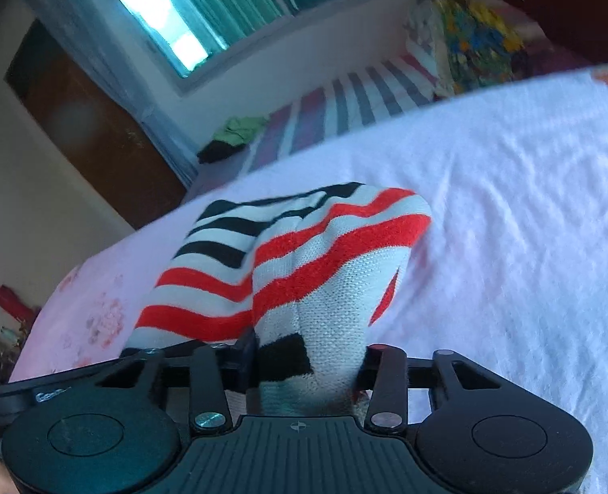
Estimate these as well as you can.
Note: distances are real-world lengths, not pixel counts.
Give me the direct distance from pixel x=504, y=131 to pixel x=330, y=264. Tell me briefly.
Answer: Roughly 24.7 centimetres.
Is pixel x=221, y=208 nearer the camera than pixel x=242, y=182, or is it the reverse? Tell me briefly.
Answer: pixel x=221, y=208
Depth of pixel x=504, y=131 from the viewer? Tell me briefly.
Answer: About 22.8 centimetres.
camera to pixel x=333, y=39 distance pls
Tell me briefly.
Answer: Looks like 136.0 centimetres.
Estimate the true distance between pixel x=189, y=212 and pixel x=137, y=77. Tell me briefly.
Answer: roughly 166.9 centimetres
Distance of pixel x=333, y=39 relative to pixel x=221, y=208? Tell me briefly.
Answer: ~155.7 centimetres
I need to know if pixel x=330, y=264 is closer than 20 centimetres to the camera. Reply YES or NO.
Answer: YES
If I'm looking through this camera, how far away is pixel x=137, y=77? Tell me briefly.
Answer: The camera is 146.6 centimetres from pixel x=137, y=77.
